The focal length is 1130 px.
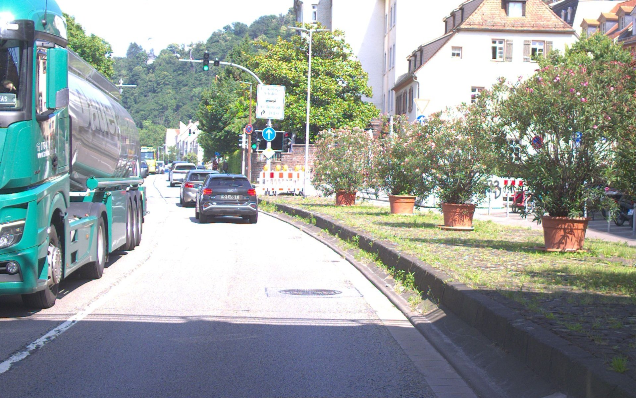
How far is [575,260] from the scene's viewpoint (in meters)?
17.1

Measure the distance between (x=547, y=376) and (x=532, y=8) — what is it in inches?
2593

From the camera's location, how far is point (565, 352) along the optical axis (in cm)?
758

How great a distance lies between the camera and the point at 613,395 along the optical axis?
20.6 ft

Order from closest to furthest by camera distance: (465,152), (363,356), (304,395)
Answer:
(304,395) < (363,356) < (465,152)

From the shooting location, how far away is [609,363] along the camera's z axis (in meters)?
7.09

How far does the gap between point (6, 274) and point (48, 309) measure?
90cm

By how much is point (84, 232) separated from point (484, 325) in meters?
6.49

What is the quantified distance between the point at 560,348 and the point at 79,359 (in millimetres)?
4207

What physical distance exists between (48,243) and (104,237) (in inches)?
156

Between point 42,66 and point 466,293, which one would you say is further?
point 42,66

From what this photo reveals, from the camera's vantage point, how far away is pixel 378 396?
8052 mm

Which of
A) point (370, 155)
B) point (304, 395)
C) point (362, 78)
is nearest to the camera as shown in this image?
point (304, 395)

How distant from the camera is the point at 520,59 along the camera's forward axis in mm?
70457

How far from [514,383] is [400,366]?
1.46 metres

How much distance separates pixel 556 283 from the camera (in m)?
12.8

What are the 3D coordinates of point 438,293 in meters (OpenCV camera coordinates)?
(1.43, 1.13, 13.19)

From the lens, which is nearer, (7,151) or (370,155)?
(7,151)

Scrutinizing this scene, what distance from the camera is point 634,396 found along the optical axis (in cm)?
607

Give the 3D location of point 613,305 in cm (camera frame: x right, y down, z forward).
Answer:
(282, 104, 1077)

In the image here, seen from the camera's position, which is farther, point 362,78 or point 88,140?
point 362,78

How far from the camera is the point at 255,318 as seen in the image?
12561 millimetres

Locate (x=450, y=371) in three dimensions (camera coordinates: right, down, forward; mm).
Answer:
(1081, 1414, 9148)
